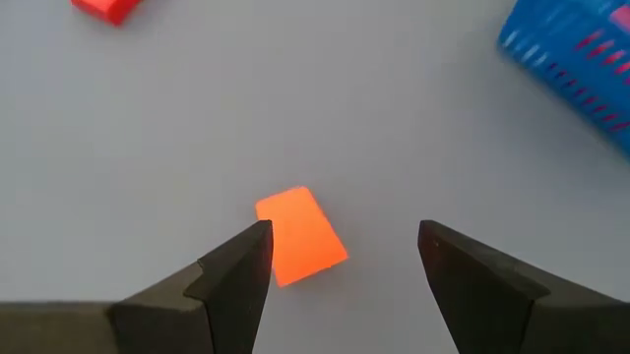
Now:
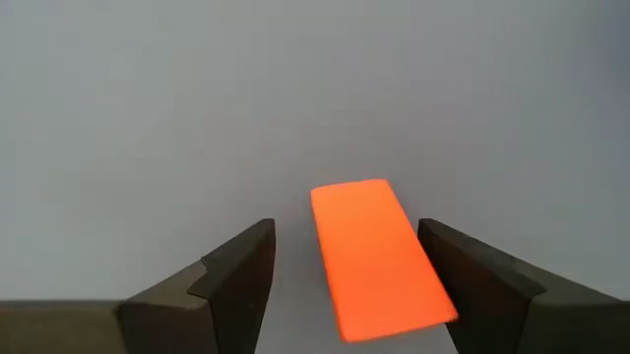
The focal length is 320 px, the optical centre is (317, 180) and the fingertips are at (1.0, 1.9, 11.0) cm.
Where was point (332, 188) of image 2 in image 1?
[271, 199]
